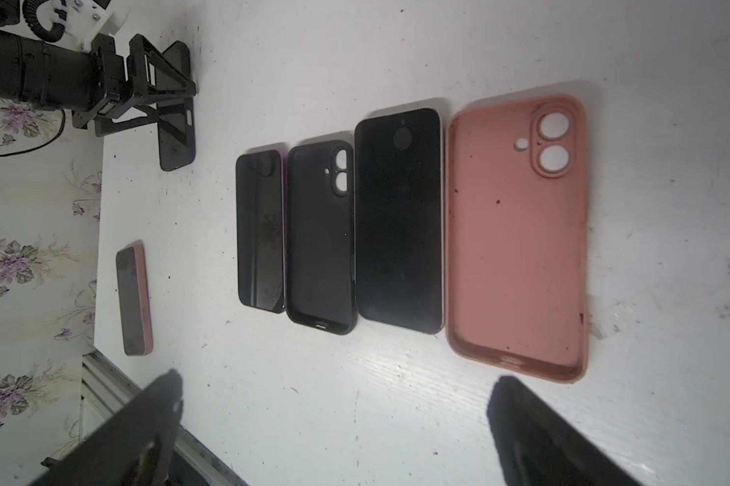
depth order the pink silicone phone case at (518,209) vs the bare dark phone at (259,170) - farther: The bare dark phone
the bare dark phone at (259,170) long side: 0.145 meters
